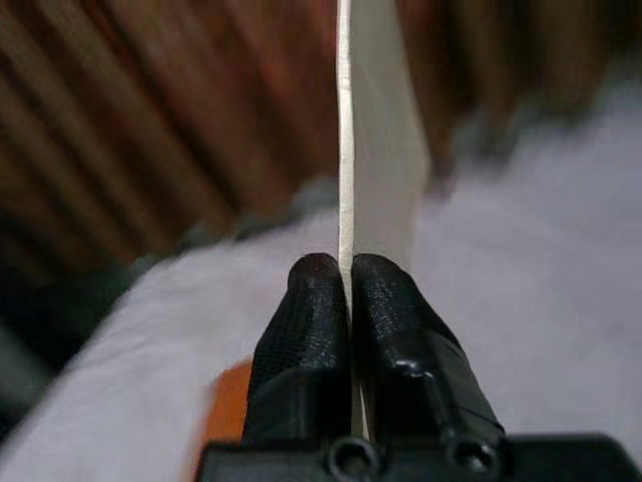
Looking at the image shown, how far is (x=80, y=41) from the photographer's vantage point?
0.81 metres

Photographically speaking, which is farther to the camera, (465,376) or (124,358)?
(124,358)

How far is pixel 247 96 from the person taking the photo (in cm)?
86.7

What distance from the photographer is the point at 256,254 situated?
992 mm

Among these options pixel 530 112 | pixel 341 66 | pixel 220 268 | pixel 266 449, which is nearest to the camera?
pixel 266 449

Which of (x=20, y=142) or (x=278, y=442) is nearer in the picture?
(x=278, y=442)

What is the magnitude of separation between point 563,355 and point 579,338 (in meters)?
0.03

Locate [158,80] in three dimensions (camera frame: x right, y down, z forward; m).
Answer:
(-0.337, -0.323, 0.839)

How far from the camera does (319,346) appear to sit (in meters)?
0.07

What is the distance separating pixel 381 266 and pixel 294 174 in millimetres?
877

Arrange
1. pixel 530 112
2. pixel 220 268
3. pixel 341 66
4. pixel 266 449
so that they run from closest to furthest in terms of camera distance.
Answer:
pixel 266 449
pixel 341 66
pixel 530 112
pixel 220 268

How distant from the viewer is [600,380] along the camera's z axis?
41.2cm

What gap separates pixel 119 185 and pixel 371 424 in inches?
40.12

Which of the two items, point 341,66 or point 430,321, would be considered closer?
point 430,321

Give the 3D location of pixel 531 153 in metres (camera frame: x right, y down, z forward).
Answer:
(0.442, -0.176, 0.852)

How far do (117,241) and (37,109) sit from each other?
352 mm

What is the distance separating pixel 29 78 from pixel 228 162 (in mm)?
458

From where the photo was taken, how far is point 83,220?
1.03m

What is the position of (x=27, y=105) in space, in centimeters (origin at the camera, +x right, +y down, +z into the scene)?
(-66.5, -29.6, 91.5)

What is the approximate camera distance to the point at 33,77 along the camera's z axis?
863 millimetres

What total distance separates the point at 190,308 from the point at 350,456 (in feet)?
3.00

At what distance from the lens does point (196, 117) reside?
0.85 metres

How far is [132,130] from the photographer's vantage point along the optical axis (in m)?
0.88
